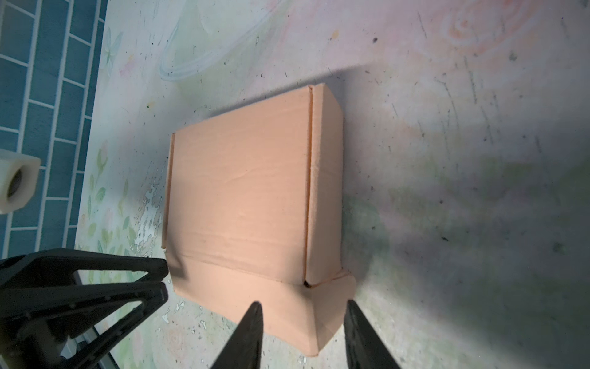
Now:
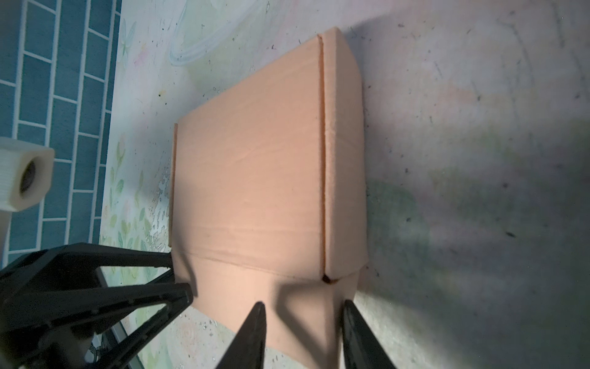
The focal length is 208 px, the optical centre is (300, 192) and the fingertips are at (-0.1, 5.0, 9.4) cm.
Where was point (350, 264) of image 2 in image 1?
[326, 273]
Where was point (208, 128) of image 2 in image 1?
[203, 146]
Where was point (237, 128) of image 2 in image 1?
[231, 149]
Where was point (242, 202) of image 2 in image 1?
[236, 213]
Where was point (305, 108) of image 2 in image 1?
[296, 144]
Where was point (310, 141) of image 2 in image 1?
[299, 173]
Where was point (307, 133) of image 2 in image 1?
[296, 166]
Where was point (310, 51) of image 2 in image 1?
[302, 97]
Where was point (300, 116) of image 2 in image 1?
[291, 150]
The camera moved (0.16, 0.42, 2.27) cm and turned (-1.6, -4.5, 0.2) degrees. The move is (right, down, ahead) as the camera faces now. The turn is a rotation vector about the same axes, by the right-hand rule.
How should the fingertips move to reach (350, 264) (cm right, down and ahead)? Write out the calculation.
In image 1: (326, 273)
Lens distortion: small
Without the rotation = (326, 273) rotated by (1.6, 4.5, -0.2) degrees = (343, 267)
Shift in x = 343 - 350 = -7 px, too small to triangulate
Depth by eye ~ 9.8 cm
Right of the camera ~ 2.4 cm
Down from the camera ~ 3.1 cm
From the fingertips = (right, down, depth) - fingertips = (2.4, 3.1, 9.8) - (-0.1, 5.0, 9.4) = (2.5, -1.9, 0.4) cm
Between the fingers? maybe
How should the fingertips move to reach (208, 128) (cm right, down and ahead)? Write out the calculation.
In image 1: (203, 146)
Lens distortion: small
Without the rotation = (203, 146) rotated by (1.6, 4.5, -0.2) degrees = (222, 142)
Shift in x = 222 - 208 = 14 px
Pixels from centre = 222 - 300 = -78 px
Depth = (focal length * move right - pixels from centre * move ahead) / shift = (208 * 0.16 - (-78) * 2.27) / 14 = (33.28 - (-177.06)) / 14 = 210.34 / 14 = 15.0 cm
Right of the camera ~ -6.6 cm
Down from the camera ~ -4.4 cm
From the fingertips = (right, down, depth) - fingertips = (-6.6, -4.4, 15.0) - (-0.1, 5.0, 9.4) = (-6.5, -9.4, 5.6) cm
Between the fingers? no
